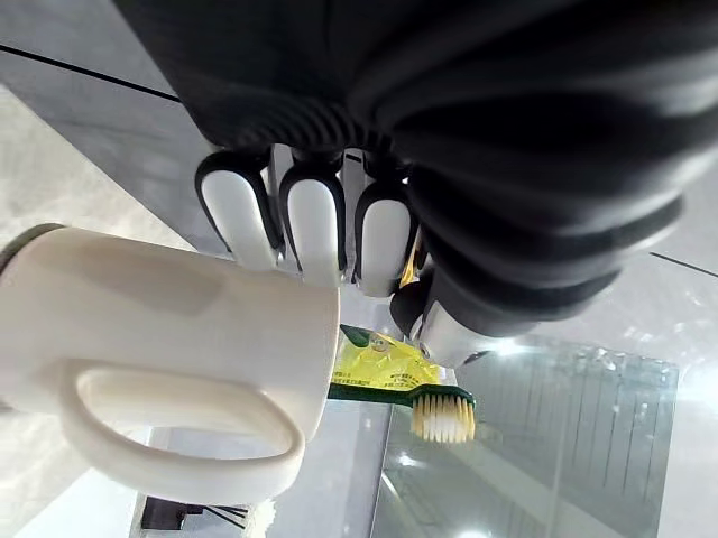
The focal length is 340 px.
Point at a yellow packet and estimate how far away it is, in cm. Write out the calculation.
Pixel: (373, 359)
Opposite edges: (384, 388), (393, 338)
Apparent span = sqrt((393 - 384)^2 + (388 - 338)^2) = 51 px
Real span ≈ 2.7 cm
Distance = focal length * real span / apparent span = 340 * 2.7 / 51 = 18.0 cm
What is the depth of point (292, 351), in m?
0.125
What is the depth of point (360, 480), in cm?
53.1
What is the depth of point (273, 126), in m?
0.075
